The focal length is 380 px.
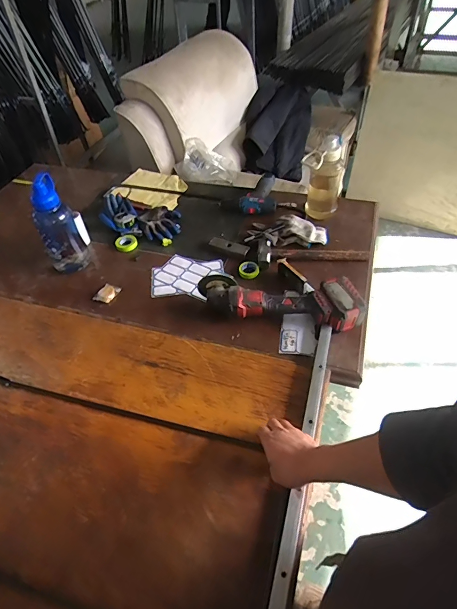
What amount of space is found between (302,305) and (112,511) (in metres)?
0.585

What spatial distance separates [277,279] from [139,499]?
2.051ft

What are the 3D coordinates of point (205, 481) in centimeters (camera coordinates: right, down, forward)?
(-4.3, 33.2, 71.0)

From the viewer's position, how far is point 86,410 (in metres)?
0.827

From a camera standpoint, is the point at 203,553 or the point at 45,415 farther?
the point at 45,415

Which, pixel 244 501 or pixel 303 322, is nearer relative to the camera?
pixel 244 501

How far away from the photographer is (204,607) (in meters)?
0.588

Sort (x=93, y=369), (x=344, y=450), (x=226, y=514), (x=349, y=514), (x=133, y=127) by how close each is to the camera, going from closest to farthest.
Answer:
(x=344, y=450)
(x=226, y=514)
(x=93, y=369)
(x=349, y=514)
(x=133, y=127)

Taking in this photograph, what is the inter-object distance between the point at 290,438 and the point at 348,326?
0.342m

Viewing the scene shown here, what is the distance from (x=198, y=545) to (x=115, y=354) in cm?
45.6

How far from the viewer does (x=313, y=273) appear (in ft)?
3.639

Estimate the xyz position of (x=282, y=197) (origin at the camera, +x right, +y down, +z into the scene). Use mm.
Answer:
(196, -394, 1390)

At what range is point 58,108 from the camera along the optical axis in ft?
6.942

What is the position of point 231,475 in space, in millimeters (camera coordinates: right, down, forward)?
(6, 322, 715)

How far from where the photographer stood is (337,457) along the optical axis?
1.924ft

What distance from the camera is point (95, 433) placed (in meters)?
0.794

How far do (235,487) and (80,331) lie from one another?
55.3 cm

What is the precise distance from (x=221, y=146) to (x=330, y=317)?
1.472 metres

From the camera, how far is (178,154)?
6.125 feet

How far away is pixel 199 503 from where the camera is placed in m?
0.686

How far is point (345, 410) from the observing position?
1.565 metres

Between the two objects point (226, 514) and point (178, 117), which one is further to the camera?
point (178, 117)

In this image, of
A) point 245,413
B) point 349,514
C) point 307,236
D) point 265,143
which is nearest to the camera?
point 245,413
